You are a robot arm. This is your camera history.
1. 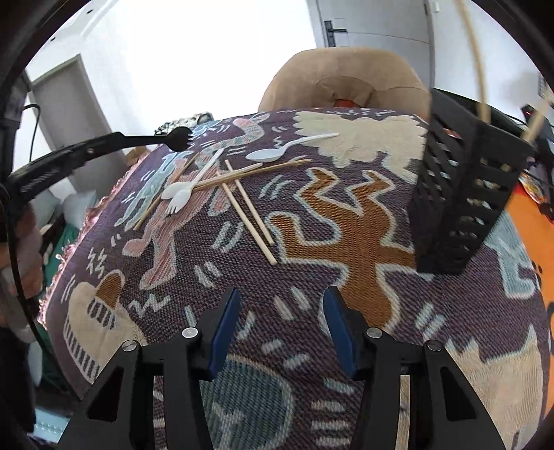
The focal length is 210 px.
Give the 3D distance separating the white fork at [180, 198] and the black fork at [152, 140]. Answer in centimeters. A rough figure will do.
8 centimetres
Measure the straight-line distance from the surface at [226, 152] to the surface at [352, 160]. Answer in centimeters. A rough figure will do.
Looks like 21 centimetres.
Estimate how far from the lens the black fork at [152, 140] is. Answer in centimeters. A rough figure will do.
18 centimetres.
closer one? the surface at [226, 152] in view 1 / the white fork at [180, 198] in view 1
Closer: the white fork at [180, 198] in view 1
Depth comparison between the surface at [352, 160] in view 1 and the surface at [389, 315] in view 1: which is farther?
The surface at [352, 160] in view 1 is further away.
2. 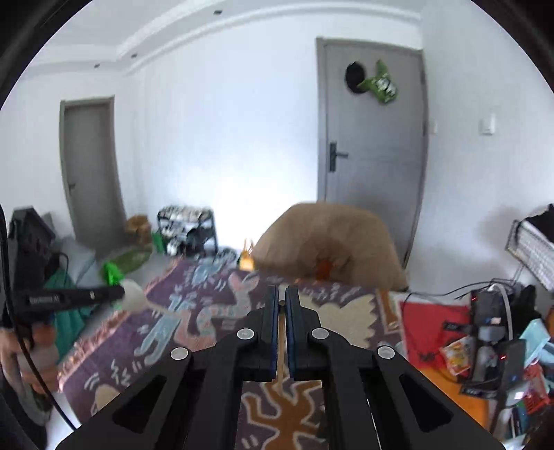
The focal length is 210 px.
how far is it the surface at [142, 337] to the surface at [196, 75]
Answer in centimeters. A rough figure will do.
Straight line: 216 centimetres.
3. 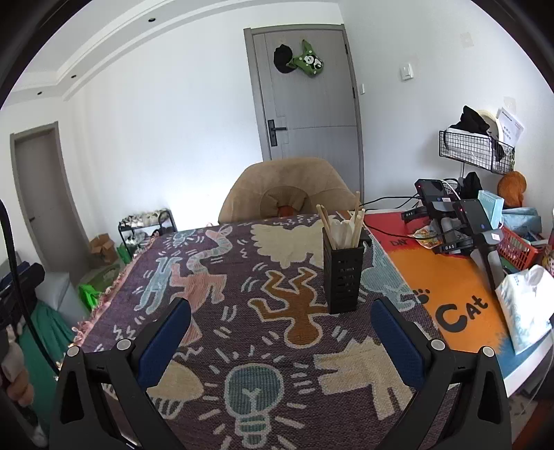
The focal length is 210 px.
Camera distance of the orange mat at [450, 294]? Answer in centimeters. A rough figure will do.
Approximately 30 centimetres.
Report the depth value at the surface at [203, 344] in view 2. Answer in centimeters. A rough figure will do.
It's 39 centimetres away.
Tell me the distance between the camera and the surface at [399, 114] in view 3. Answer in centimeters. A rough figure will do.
The camera is 94 centimetres from the surface at [399, 114] in view 3.
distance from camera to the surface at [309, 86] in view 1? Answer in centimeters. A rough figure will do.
Maybe 53 centimetres.
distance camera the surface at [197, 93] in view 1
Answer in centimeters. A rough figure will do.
Maybe 151 centimetres.
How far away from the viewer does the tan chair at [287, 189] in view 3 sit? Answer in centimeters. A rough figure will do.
About 84 centimetres.
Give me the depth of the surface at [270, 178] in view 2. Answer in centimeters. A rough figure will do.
That's 177 centimetres.
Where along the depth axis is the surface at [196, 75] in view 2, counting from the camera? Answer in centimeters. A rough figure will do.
Maybe 149 centimetres.
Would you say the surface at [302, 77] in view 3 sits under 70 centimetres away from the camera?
no
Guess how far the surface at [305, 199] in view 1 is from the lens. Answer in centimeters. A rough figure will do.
That's 22 centimetres.
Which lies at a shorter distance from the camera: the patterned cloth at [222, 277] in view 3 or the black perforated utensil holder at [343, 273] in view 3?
The black perforated utensil holder is in front.
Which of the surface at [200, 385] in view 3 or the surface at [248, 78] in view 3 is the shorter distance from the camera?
The surface at [200, 385] in view 3 is closer.
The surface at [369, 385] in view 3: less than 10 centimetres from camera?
no
